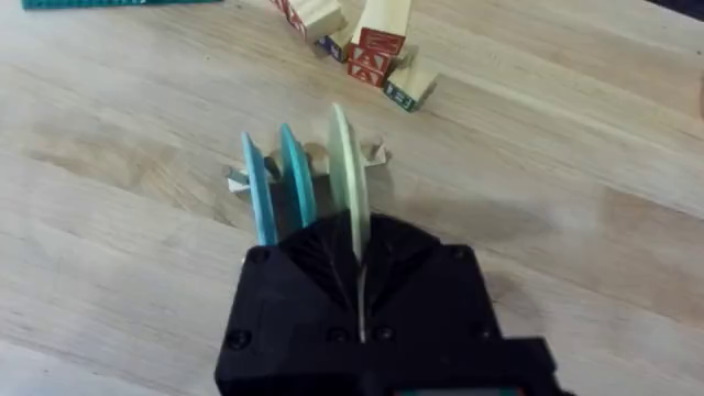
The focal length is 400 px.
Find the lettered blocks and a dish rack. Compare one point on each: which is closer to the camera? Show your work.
Lettered blocks: at (369, 45), depth: about 27.9 cm
Dish rack: at (376, 155), depth: about 33.6 cm
Compare the depths: 27.9 < 33.6
Answer: lettered blocks
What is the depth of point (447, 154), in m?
0.343
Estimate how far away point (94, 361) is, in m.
0.309
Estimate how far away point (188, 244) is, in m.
0.323
